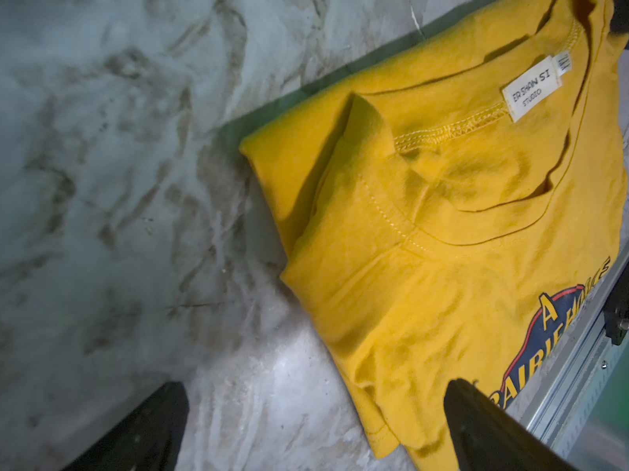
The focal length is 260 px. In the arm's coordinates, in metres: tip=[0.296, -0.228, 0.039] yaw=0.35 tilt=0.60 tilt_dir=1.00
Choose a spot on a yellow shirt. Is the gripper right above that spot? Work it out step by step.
Yellow shirt: at (447, 214)
Where the gripper would land: (291, 356)
Offset right in the picture ≈ 0.068 m
Offset up in the picture ≈ 0.058 m
Picture right, in the arm's axes = (cos(yaw), sin(yaw)) = (cos(0.35), sin(0.35)) = (0.939, 0.343)
Picture up, in the arm's axes = (-sin(yaw), cos(yaw)) = (-0.343, 0.939)
Move = offset right * picture right + offset up * picture up = 0.068 * (0.939, 0.343) + 0.058 * (-0.343, 0.939) = (0.044, 0.078) m
Target = tip + move = (0.296, -0.228) + (0.044, 0.078) = (0.340, -0.150) m
Distance to move = sqrt(0.044^2 + 0.078^2) = 0.090 m
Lined up (within 0.02 m)? 0.090 >= 0.02, so no
